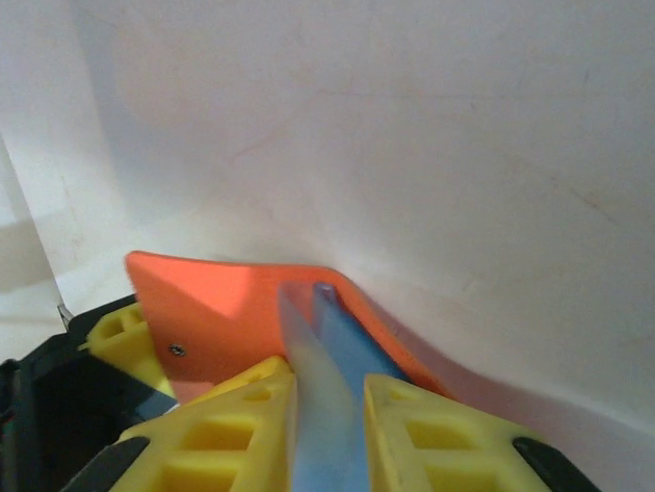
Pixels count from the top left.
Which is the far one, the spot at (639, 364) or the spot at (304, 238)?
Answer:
spot at (304, 238)
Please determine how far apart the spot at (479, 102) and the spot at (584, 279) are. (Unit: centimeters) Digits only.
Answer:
4.1
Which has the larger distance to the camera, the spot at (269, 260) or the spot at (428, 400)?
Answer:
spot at (269, 260)
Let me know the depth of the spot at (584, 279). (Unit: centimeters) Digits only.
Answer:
8.1
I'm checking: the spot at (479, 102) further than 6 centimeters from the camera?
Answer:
Yes
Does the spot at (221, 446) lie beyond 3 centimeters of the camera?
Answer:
Yes
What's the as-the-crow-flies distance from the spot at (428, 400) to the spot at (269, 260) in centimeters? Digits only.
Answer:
9.4
